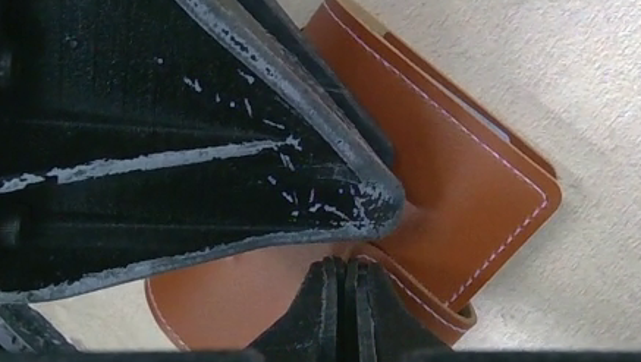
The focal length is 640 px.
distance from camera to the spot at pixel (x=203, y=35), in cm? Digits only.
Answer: 9.8
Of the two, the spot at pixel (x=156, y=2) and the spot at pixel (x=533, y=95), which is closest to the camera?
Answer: spot at pixel (x=156, y=2)
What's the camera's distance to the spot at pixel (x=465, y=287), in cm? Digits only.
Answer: 15.1
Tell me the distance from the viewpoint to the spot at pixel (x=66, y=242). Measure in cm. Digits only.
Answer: 11.2
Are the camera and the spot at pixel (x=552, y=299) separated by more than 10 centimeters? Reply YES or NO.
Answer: YES
